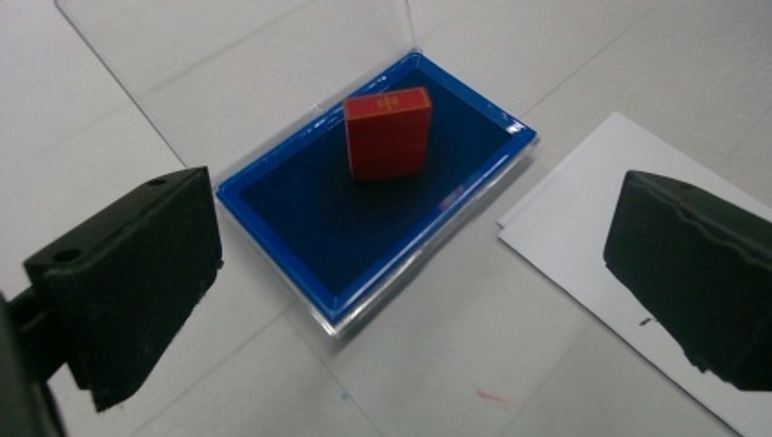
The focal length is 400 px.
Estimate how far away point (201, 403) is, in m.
0.149
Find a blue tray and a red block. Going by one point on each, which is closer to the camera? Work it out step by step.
Blue tray: at (345, 232), depth ≈ 16.9 cm
Red block: at (390, 115), depth ≈ 14.6 cm
Depths: 14.6 < 16.9
Answer: red block
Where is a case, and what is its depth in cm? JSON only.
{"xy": [237, 70], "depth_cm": 23.4}
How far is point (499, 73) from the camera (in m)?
0.235
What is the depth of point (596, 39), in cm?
25.0
